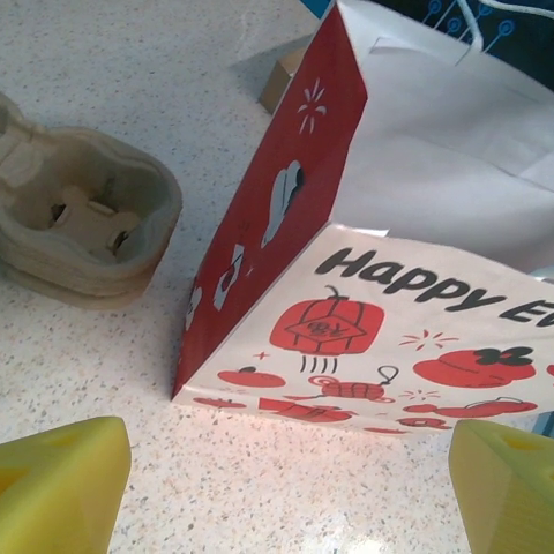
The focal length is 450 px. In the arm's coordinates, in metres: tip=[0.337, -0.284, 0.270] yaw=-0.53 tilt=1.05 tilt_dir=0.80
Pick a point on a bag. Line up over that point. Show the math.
Bag: pixel (366, 299)
Where the gripper would land: (140, 504)
Offset right in the picture: about 0.041 m
Offset up in the picture: about 0.055 m
Picture right, in the arm's axes = (cos(yaw), sin(yaw)) = (cos(-0.53), sin(-0.53)) = (0.863, -0.506)
Picture up, in the arm's axes = (-sin(yaw), cos(yaw)) = (0.506, 0.863)
Move = offset right * picture right + offset up * picture up = 0.041 * (0.863, -0.506) + 0.055 * (0.506, 0.863) = (0.063, 0.027) m
New position = tip + move = (0.337, -0.284) + (0.063, 0.027) = (0.400, -0.257) m
Distance to move = sqrt(0.063^2 + 0.027^2) = 0.069 m
Lined up before the move (within 0.02 m)? 0.069 >= 0.02, so no
